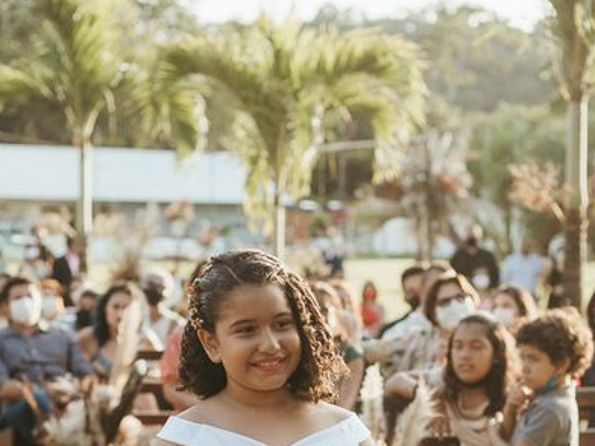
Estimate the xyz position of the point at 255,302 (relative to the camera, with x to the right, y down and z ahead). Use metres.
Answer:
(-0.09, 0.16, 3.25)

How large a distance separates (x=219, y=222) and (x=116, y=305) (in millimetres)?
50809

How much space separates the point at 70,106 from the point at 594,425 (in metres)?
11.0

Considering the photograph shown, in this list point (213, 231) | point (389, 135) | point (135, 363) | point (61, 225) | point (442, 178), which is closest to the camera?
point (135, 363)

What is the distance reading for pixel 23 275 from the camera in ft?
34.8

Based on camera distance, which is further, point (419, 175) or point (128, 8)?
point (128, 8)

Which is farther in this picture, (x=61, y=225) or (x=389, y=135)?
(x=61, y=225)

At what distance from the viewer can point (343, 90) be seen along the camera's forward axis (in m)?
15.4

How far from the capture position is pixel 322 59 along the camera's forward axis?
15167 millimetres

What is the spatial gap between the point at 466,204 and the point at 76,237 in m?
17.2

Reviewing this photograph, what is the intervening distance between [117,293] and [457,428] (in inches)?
160

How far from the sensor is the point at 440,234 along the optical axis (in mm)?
34338

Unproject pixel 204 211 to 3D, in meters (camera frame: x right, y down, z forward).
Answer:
(-3.72, -0.45, 63.09)

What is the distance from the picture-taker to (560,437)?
20.9 feet

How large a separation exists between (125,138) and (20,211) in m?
7.15

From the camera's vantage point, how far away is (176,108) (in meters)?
18.3

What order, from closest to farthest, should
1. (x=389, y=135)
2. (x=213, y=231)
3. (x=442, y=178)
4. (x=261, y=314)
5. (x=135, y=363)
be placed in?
(x=261, y=314) < (x=135, y=363) < (x=389, y=135) < (x=213, y=231) < (x=442, y=178)

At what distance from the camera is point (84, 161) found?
17.7m

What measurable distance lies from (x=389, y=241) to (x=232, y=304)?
194ft

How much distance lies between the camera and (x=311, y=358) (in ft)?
10.8

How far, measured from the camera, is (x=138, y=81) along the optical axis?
18.0 m

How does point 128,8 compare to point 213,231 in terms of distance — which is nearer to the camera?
point 213,231

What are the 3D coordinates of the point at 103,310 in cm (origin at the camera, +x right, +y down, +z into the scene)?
(-128, 58, 1048)
